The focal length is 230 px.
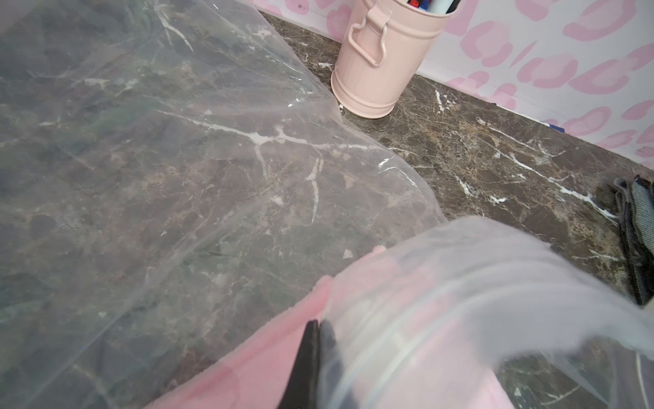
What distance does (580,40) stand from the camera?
31.1 centimetres

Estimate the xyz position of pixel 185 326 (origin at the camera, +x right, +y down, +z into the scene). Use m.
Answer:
(-0.098, 0.084, 0.167)

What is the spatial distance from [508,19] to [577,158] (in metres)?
0.236

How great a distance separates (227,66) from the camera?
0.269 m

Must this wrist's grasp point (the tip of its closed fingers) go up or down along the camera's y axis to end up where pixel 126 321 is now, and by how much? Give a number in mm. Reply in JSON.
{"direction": "down", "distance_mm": 27}

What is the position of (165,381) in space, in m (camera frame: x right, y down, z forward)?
(-0.103, 0.112, 0.153)

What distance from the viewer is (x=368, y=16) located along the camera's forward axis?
0.200m

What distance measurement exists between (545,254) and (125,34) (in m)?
0.531

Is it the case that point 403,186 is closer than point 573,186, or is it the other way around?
point 403,186

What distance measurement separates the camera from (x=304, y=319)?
0.172 m

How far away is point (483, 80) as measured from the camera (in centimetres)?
37.5

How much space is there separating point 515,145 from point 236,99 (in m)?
0.397

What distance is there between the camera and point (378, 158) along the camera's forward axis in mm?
268

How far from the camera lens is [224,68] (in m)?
0.267

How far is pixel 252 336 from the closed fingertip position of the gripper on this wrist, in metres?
0.103

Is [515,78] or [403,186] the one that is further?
[515,78]

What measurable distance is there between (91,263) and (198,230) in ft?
0.240

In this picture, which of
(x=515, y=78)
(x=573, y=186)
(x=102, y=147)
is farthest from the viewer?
(x=515, y=78)

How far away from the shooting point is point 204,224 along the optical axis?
196 mm

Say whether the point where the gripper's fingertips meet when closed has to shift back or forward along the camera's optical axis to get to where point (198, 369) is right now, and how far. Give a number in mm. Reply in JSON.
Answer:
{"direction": "forward", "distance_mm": 64}

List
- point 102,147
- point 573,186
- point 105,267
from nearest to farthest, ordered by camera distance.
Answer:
1. point 105,267
2. point 102,147
3. point 573,186

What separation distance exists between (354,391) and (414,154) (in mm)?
240

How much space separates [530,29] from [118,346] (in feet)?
1.802

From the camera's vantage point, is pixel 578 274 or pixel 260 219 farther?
pixel 578 274

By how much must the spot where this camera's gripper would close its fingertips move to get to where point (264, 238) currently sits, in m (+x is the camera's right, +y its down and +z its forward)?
(-0.049, -0.022, 0.108)

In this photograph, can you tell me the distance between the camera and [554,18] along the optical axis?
0.298 m

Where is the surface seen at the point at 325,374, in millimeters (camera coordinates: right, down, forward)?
(2, 47, 67)
